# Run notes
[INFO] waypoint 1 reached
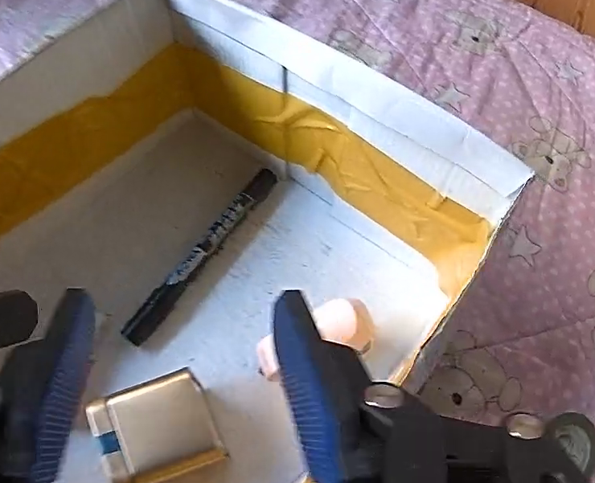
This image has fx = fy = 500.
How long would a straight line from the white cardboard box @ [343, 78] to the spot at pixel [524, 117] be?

about 8 in

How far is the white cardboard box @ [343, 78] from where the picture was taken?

about 8 in

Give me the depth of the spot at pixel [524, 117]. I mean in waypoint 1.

about 14 in

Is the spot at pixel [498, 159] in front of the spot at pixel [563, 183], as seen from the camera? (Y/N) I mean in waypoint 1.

Y

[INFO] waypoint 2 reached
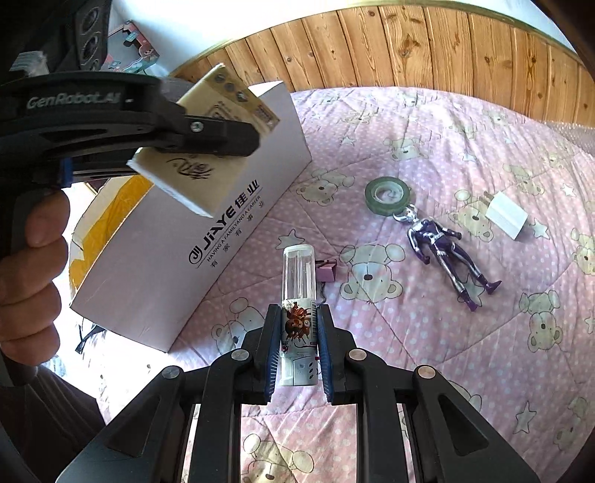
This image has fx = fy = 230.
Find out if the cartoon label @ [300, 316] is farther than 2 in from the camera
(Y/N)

Y

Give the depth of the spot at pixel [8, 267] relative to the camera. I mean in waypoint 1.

about 11 in

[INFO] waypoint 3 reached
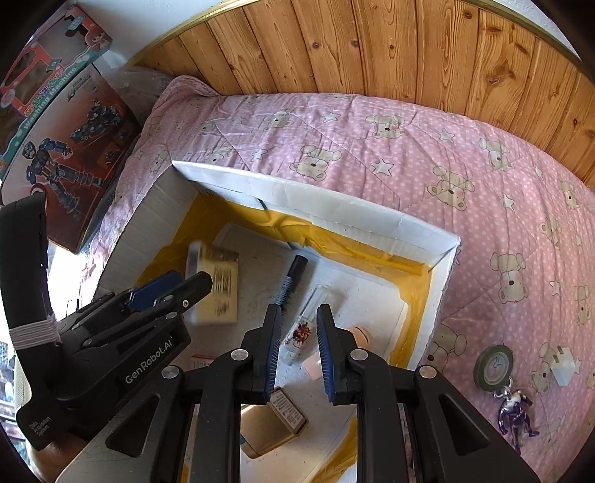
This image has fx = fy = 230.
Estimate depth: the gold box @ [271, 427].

about 5 in

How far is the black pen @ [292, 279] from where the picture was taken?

about 9 in

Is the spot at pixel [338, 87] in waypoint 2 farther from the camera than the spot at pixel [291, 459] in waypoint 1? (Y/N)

Y

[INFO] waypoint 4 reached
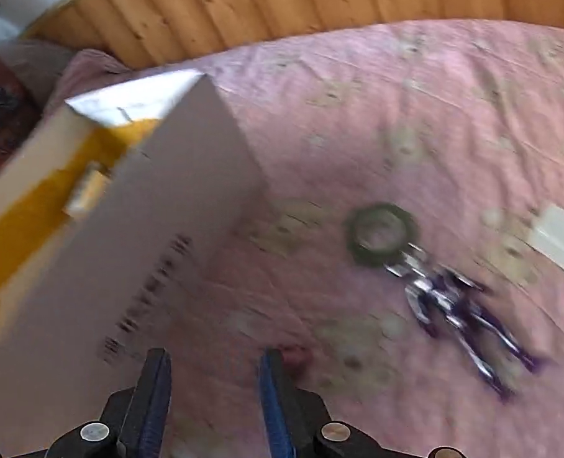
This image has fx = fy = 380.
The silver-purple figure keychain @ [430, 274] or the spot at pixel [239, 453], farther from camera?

the silver-purple figure keychain @ [430, 274]

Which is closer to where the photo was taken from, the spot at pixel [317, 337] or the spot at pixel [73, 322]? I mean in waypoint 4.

the spot at pixel [73, 322]

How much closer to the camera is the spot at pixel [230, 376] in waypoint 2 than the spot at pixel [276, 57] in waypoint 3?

9 in

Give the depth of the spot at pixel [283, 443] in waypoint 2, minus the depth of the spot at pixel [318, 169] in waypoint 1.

-6 in

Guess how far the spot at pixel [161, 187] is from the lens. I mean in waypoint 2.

about 4 in

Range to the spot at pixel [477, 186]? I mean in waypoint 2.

about 8 in

